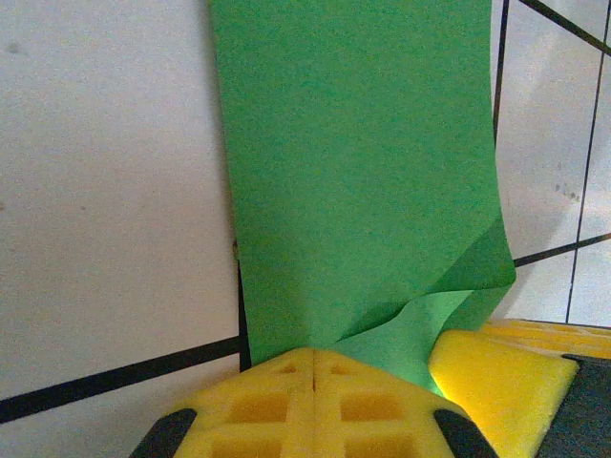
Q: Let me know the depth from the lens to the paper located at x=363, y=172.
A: Roughly 9.7 centimeters from the viewpoint.
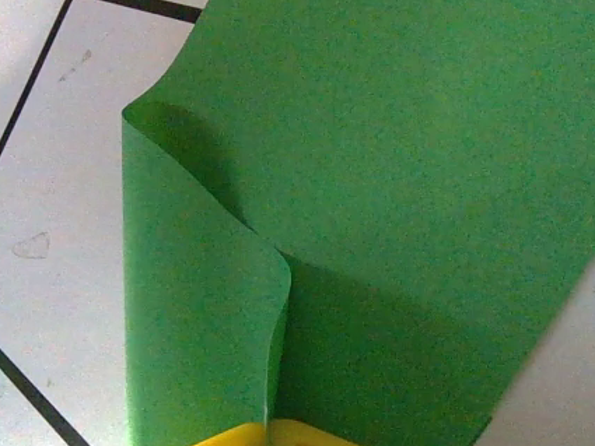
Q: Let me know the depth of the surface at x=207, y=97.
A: Roughly 12.4 centimeters from the viewpoint.
